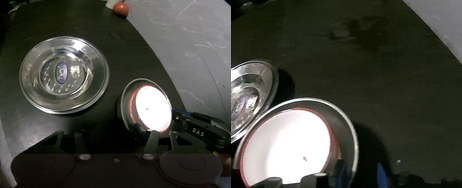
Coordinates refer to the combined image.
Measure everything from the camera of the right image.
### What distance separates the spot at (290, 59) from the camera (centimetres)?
36 centimetres

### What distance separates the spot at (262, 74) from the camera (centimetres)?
31 centimetres

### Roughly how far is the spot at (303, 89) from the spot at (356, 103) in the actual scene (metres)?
0.09 metres

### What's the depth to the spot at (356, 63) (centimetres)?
31 centimetres

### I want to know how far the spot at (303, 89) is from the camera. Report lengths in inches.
12 inches

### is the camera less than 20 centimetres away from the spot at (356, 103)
no

